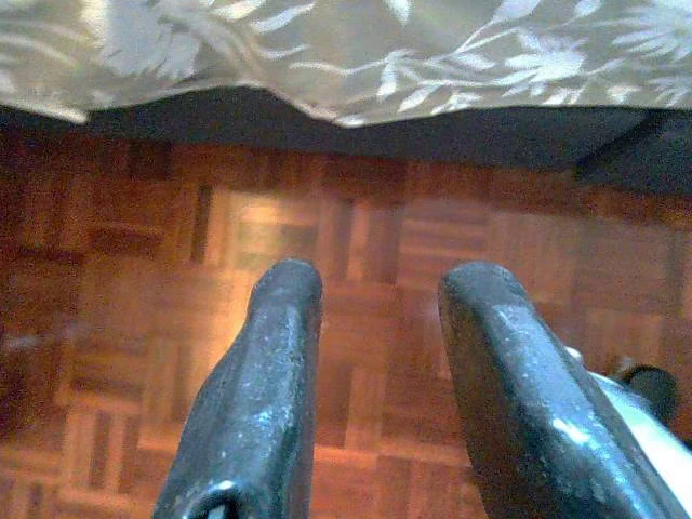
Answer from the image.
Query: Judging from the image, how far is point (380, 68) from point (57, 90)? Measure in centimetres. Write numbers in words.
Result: thirty-one centimetres
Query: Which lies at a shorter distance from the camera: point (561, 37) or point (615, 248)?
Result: point (561, 37)
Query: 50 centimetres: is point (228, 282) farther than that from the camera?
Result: yep
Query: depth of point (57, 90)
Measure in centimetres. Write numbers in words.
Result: forty centimetres
